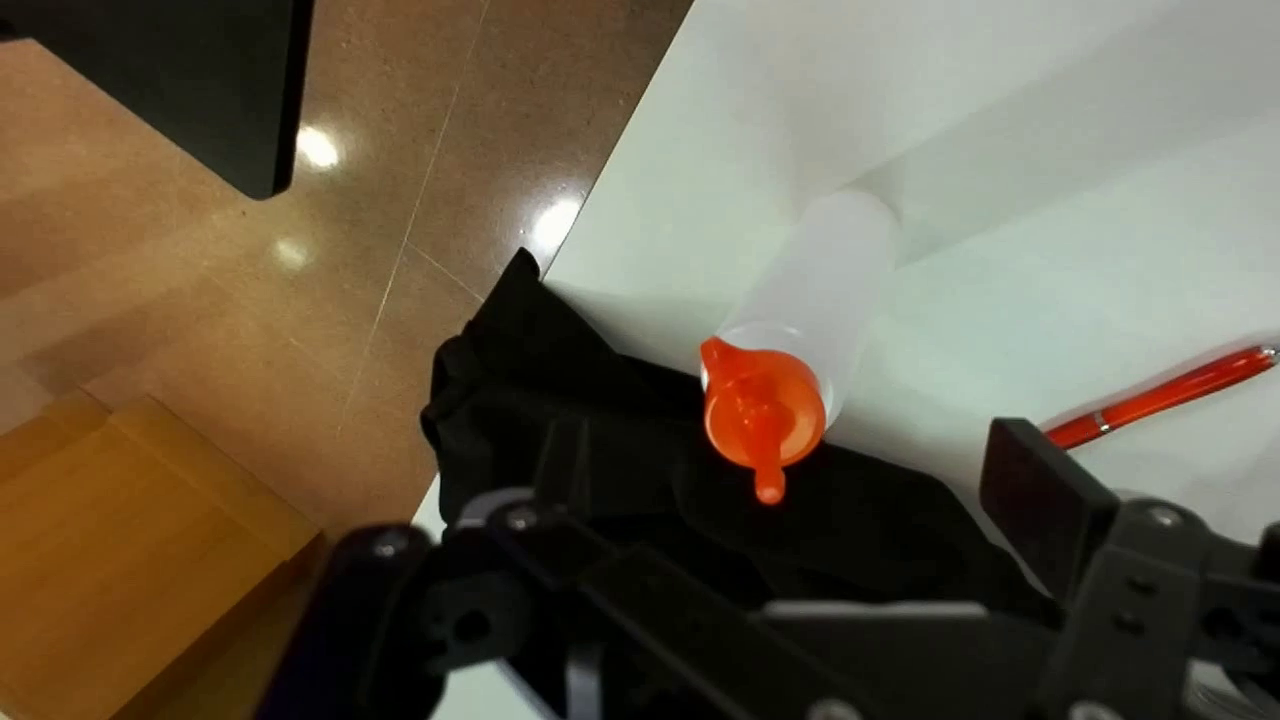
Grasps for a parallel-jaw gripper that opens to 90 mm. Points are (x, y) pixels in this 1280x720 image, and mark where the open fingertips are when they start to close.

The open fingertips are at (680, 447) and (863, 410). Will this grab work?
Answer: Yes

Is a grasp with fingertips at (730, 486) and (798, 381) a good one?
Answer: Yes

